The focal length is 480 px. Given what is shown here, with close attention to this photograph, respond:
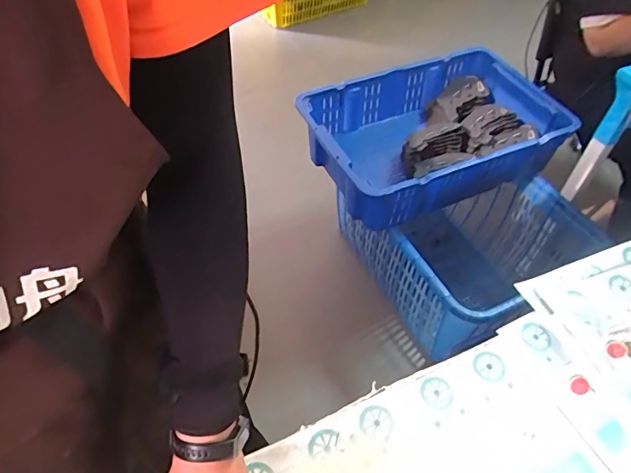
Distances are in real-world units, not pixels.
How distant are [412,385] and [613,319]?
0.30 m

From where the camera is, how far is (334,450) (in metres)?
0.54

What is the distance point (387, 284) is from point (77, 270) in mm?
1262

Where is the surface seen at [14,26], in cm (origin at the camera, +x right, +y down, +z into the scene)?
(-12.7, -8.8, 20.3)

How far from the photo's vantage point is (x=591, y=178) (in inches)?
73.17

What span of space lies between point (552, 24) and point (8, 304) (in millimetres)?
1806

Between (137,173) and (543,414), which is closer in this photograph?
(137,173)

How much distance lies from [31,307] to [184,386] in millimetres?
191

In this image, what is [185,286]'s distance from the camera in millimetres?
445

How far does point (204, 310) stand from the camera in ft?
1.45

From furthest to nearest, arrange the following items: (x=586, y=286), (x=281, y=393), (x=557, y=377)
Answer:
(x=281, y=393)
(x=586, y=286)
(x=557, y=377)

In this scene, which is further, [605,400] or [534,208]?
[534,208]

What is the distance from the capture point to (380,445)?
21.53 inches

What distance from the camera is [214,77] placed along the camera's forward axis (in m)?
0.38

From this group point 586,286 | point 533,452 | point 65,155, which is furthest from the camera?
point 586,286

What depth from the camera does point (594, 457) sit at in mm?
549

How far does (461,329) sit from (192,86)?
96.5 centimetres

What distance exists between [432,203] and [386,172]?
0.20m

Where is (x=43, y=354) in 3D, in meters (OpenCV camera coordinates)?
(-0.195, 0.084, 0.345)

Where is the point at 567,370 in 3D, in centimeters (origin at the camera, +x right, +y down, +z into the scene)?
(32.4, 17.2, 61.8)

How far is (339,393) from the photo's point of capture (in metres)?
1.35

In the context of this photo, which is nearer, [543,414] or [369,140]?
[543,414]

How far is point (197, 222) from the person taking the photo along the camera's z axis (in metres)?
0.43
